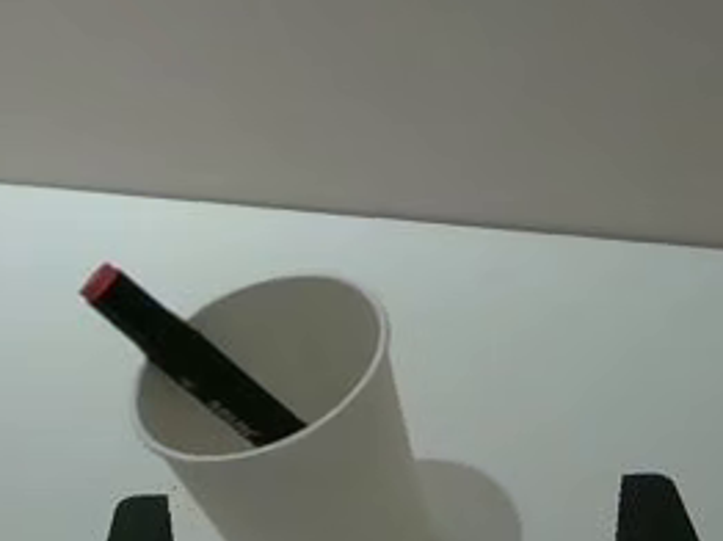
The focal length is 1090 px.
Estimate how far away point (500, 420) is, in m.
0.466
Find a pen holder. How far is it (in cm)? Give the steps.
Pixel: (324, 517)
Opposite edges: (184, 487), (406, 440)
Size in pixels = sqrt((406 - 184)^2 + (487 - 440)^2) = 227 px
Physical size: about 7.4 cm
Depth = focal length * physical size / size in pixels = 1090 * 7.4 / 227 = 35.5 cm
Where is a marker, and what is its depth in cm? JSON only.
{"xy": [175, 349], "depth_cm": 36.3}
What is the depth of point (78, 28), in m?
0.643
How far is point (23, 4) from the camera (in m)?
0.652
